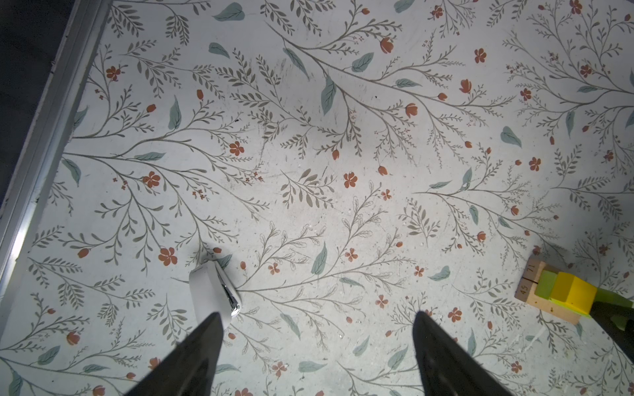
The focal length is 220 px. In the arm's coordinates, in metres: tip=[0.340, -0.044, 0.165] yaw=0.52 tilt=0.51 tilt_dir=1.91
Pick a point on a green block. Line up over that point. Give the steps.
Green block: pixel (549, 277)
Where the gripper would land: (301, 252)
Gap right in the image ≈ 0.282 m
Gap up in the image ≈ -0.030 m
Image right, in the arm's axes = (cos(yaw), sin(yaw)) = (cos(0.52), sin(0.52)) = (0.868, 0.497)
Image up, in the arm's axes = (-sin(yaw), cos(yaw)) = (-0.497, 0.868)
Move = gap right * image right + gap up * image up = 0.282 * (0.868, 0.497) + (-0.030) * (-0.497, 0.868) = (0.260, 0.114) m
Target = tip + move = (0.340, -0.044) + (0.260, 0.114) = (0.600, 0.070) m
Length of the move = sqrt(0.260^2 + 0.114^2) = 0.284 m
Lined up before moving (within 0.02 m)? 0.284 >= 0.02, so no
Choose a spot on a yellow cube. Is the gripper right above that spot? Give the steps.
Yellow cube: pixel (573, 293)
Where the gripper would land: (301, 252)
Gap right in the image ≈ 0.284 m
Gap up in the image ≈ -0.040 m
Image right, in the arm's axes = (cos(yaw), sin(yaw)) = (cos(0.52), sin(0.52)) = (0.868, 0.497)
Image up, in the arm's axes = (-sin(yaw), cos(yaw)) = (-0.497, 0.868)
Move = gap right * image right + gap up * image up = 0.284 * (0.868, 0.497) + (-0.040) * (-0.497, 0.868) = (0.266, 0.106) m
Target = tip + move = (0.340, -0.044) + (0.266, 0.106) = (0.606, 0.062) m
Length of the move = sqrt(0.266^2 + 0.106^2) = 0.286 m
Lined up (within 0.02 m)? 0.286 >= 0.02, so no
